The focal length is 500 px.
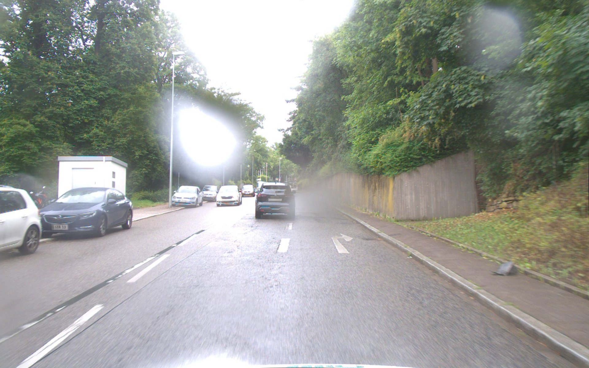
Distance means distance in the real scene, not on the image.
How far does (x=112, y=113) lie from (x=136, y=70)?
460 centimetres

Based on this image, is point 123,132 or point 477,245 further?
point 123,132

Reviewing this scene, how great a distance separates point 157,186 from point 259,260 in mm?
38750

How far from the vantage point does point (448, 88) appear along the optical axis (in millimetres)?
15189

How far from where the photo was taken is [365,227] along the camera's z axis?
1861cm

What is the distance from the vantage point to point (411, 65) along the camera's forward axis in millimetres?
16594

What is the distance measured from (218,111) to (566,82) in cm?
6675

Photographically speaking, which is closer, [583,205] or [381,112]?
[583,205]

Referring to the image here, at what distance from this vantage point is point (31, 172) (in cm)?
3331

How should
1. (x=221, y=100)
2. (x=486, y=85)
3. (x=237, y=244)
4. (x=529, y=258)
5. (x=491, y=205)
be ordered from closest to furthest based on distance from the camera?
(x=529, y=258), (x=237, y=244), (x=486, y=85), (x=491, y=205), (x=221, y=100)

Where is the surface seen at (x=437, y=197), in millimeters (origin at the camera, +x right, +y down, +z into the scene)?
(5466, 623, 19515)

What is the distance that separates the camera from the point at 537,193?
455 inches

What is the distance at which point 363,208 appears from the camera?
28.4 metres

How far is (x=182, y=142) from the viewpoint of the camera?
157ft

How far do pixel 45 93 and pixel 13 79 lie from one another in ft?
6.90

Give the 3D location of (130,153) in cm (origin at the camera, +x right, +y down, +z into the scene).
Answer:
(-1265, -195, 3703)

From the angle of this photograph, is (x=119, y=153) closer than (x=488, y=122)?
No

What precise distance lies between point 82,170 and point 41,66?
343 inches

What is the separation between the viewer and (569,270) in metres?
7.01

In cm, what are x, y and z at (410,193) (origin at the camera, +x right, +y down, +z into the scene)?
(440, 48, 1957)

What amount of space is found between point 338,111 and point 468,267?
97.8ft

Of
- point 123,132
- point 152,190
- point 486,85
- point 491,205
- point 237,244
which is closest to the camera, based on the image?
point 237,244

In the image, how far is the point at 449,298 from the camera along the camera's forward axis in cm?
686
